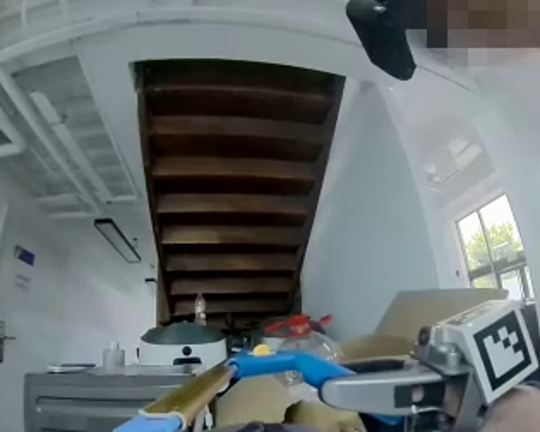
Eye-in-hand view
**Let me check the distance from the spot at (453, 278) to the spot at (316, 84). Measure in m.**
1.472

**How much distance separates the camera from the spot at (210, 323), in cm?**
238.3

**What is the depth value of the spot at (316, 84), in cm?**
178.9

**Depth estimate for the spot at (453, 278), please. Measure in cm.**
99.2

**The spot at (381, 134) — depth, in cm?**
152.0

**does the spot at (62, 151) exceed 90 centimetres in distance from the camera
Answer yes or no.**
Yes.

